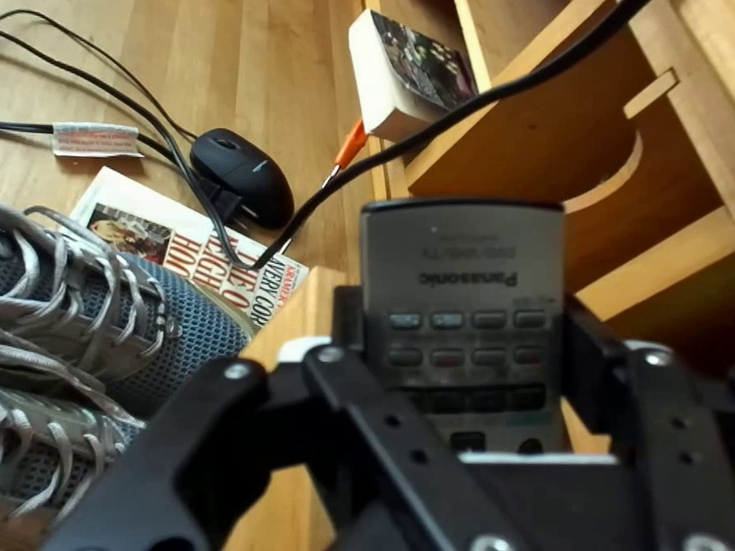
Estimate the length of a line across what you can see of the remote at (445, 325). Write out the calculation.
Actual span ≈ 4.7 cm
Edge pixels: (363, 326), (558, 325)
Span in the image = √((558 − 363)² + (326 − 325)²) = 195 px
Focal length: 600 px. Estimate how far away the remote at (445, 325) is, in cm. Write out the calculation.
Depth = focal length × actual span / span in the image = 600 × 4.7 / 195 = 14.5 cm
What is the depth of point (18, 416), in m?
0.250
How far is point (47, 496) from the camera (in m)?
0.253
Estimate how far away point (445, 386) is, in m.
0.145
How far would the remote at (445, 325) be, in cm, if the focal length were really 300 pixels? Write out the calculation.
Depth = focal length × actual span / span in the image = 300 × 4.7 / 195 = 7.2 cm
